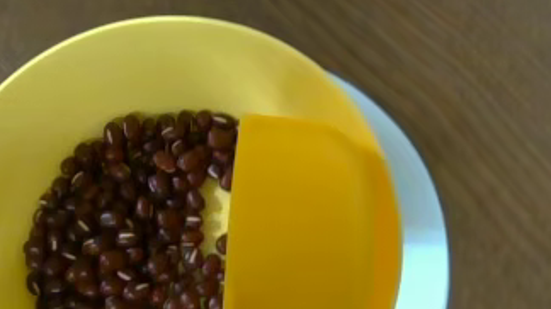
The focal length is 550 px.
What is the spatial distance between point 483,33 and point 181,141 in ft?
0.486

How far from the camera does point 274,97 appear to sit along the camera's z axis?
6.45 inches

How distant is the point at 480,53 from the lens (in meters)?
0.246

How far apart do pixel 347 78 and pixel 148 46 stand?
0.357 feet

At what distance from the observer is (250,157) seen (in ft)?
0.373

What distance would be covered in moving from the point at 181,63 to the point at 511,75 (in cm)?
15.0

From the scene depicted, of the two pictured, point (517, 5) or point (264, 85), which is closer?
point (264, 85)

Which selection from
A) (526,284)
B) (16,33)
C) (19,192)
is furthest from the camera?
(16,33)

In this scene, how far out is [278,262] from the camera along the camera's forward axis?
105 mm

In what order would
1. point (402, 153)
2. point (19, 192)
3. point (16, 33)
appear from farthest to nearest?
point (16, 33) → point (402, 153) → point (19, 192)

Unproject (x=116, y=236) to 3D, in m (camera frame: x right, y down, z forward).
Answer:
(-0.049, 0.026, 0.167)

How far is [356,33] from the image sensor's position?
0.816ft

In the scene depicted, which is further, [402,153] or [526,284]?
[526,284]

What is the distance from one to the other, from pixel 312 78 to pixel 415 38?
0.117 meters

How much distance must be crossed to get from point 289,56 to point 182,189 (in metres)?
0.056

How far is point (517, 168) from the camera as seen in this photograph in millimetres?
229

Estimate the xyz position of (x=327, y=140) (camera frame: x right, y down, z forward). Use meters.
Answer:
(0.011, -0.003, 0.123)

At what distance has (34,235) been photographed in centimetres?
16.5

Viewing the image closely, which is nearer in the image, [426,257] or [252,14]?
[426,257]

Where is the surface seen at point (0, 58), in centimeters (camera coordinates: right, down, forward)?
(-12.4, -4.3, 24.3)

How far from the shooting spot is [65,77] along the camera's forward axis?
15.3cm

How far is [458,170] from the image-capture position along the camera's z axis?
229 millimetres

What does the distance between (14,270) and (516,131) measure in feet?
0.647
